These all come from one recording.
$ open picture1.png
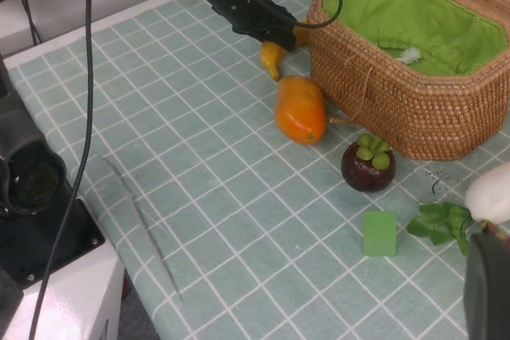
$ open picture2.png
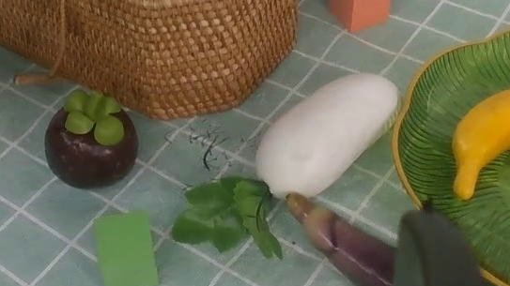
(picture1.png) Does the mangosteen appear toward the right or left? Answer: right
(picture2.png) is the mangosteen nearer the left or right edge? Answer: left
